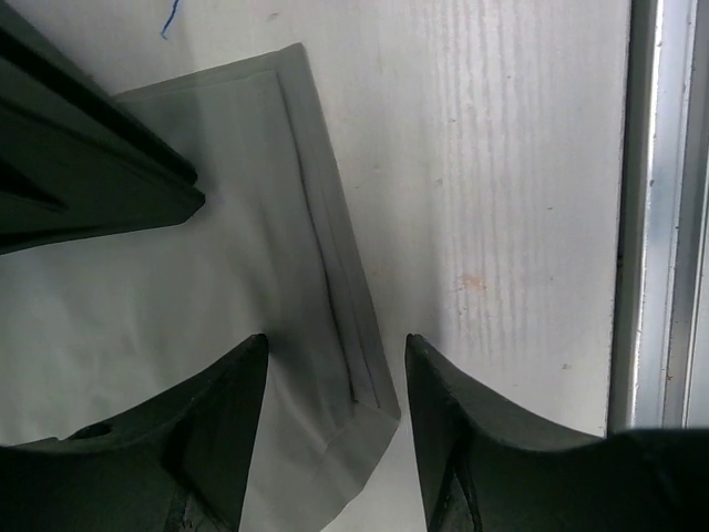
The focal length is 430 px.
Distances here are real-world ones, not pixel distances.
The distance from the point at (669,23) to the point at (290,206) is 125mm.
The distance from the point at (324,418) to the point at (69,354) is 103mm.
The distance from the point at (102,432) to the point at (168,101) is 111mm.
